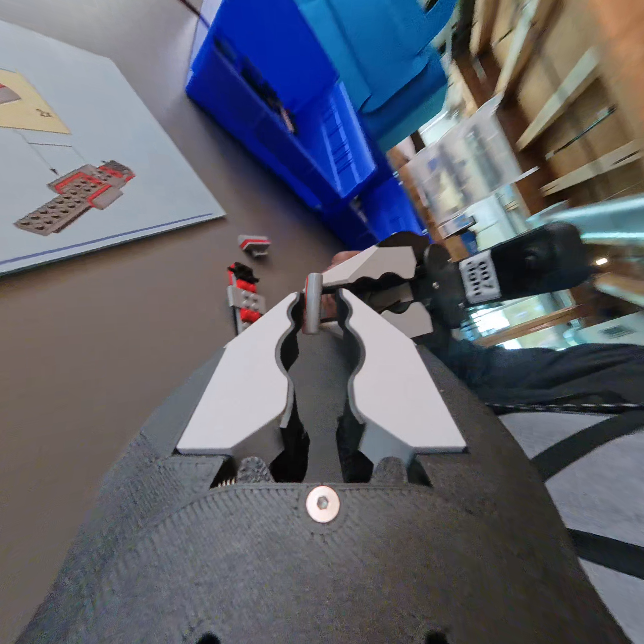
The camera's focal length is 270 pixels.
Q1. What's the camera depth reading for the spot at pixel (50, 547)? Tell me briefly.
A1. 3.5 inches from the camera.

Q2. From the camera's point of view, is the spot at pixel (626, 205) or the spot at pixel (623, 452) farther away? Tell me briefly.
A2. Looks like the spot at pixel (626, 205).

Q3. am i right that the spot at pixel (80, 112) is further from camera than the spot at pixel (615, 238)
Answer yes or no.
A3. no

Q4. Measure how far the spot at pixel (155, 266) and the spot at pixel (623, 452) are from each other. Tell me briefly.
A4. I'd say 14.8 inches.

Q5. Find the distance between the spot at pixel (555, 393) and the spot at pixel (50, 547). Tell me briefly.
A5. About 16.3 inches apart.

Q6. Which object lies further away from the lens, the spot at pixel (555, 393) or the spot at pixel (155, 266)? Tell me briefly.
A6. That's the spot at pixel (555, 393).

Q7. What distance separates the spot at pixel (80, 112) from the spot at pixel (615, 238)? Tell me briefly.
A7. Around 188.8 inches.

